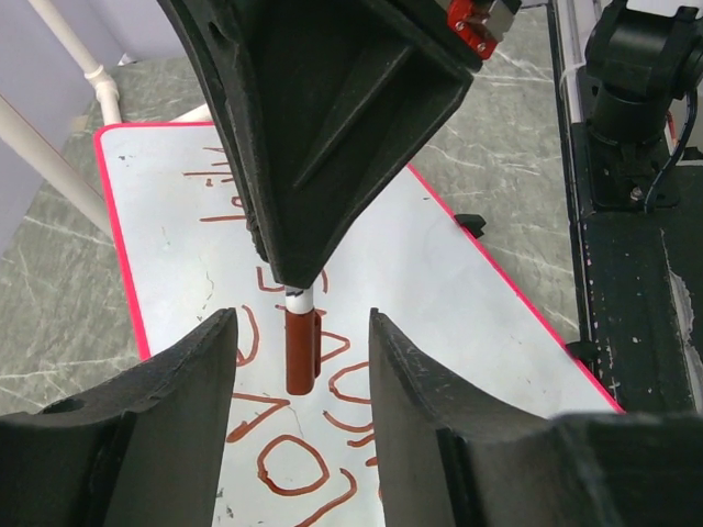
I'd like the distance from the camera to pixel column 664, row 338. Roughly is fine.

39 centimeters.

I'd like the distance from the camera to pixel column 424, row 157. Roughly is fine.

54 centimeters.

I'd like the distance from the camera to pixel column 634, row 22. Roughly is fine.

38 centimeters.

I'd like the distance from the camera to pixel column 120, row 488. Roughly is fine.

6 centimeters.

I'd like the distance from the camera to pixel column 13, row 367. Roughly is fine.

52 centimeters.

